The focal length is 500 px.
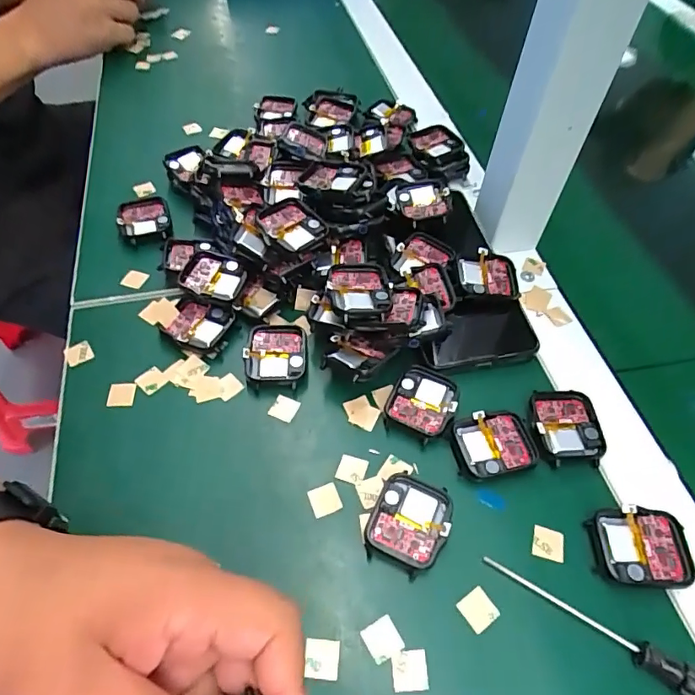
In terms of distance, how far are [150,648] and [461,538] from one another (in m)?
0.153

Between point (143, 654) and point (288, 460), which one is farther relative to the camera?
point (288, 460)

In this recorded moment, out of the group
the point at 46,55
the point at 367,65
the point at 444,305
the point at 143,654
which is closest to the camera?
the point at 143,654

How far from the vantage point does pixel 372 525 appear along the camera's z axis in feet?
0.845

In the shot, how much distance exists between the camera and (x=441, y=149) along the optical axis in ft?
1.391

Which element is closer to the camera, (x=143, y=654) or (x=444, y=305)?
(x=143, y=654)

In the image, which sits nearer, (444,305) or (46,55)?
(444,305)

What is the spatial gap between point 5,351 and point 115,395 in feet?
3.525

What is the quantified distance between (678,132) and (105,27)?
41.79 inches

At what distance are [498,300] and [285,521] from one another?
0.197m

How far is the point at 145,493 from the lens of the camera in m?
0.273

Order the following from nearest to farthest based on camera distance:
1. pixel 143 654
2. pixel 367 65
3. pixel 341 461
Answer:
pixel 143 654, pixel 341 461, pixel 367 65

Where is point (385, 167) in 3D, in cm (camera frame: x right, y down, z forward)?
(3.2, -15.1, 42.1)

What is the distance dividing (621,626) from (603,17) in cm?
29.2

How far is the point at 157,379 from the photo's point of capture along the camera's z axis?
31.3 centimetres

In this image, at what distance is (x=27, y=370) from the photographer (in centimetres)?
118.9

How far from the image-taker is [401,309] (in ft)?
1.009

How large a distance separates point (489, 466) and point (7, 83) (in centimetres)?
61.8

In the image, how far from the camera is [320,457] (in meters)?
0.286

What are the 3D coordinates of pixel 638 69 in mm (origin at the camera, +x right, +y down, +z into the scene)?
(653, -623, 1128)

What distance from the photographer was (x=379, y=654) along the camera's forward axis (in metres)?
0.229

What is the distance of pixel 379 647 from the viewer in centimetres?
23.1

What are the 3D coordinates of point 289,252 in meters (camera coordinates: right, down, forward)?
(-0.037, -0.062, 0.326)
